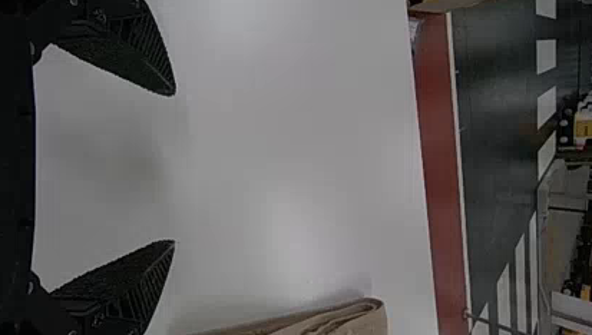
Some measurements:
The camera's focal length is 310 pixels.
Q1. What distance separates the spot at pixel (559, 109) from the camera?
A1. 690.7 centimeters

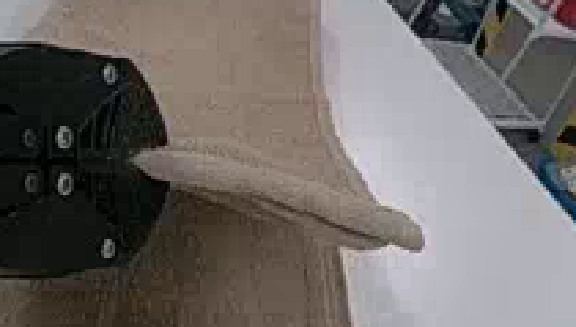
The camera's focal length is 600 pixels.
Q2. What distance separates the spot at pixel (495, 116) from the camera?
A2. 215.2 centimeters

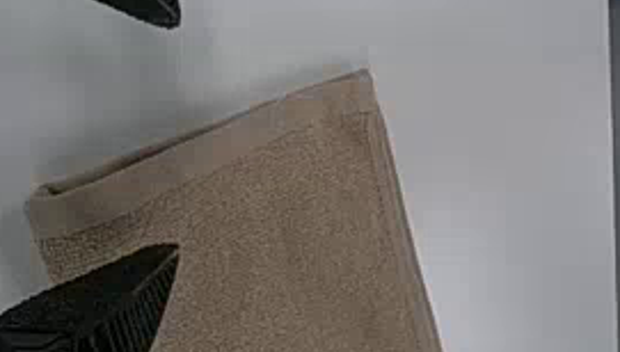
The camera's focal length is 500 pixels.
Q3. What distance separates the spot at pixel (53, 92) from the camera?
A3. 20.1 centimeters

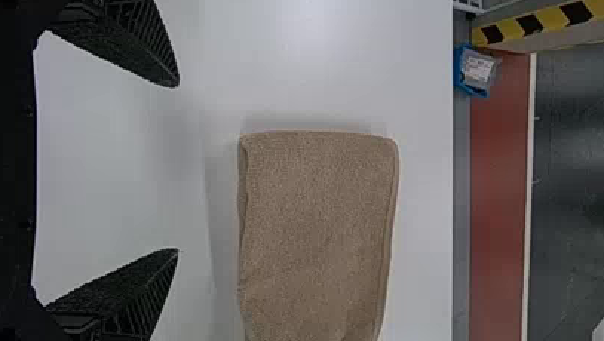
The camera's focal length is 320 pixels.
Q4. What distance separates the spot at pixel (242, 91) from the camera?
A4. 27.8 centimeters

